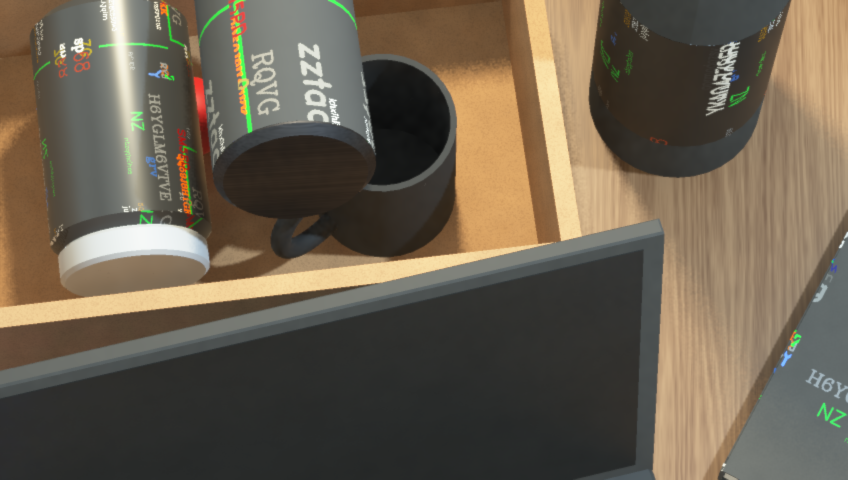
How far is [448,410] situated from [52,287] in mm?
247

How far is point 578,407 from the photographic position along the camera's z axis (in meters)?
1.227

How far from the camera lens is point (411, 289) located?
3.639ft

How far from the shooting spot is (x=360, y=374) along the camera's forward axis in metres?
1.154

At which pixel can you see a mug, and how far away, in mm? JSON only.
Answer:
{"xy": [402, 154], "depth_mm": 1363}

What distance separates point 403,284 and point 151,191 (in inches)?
7.45

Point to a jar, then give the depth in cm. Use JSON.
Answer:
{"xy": [120, 146], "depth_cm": 125.7}

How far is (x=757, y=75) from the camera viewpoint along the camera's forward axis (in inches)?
50.36

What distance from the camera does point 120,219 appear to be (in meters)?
1.248

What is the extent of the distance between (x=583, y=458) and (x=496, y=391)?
93mm

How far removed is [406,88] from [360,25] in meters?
0.088

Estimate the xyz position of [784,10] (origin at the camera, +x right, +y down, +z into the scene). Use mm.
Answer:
(165, -105, 1233)

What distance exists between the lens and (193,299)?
1.214 m

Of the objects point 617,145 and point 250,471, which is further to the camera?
point 617,145

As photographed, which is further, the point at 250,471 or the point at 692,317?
the point at 692,317

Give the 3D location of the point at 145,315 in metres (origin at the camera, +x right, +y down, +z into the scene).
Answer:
(-0.126, 0.034, 1.219)

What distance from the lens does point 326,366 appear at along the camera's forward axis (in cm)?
114.2

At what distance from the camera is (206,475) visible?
1196 millimetres
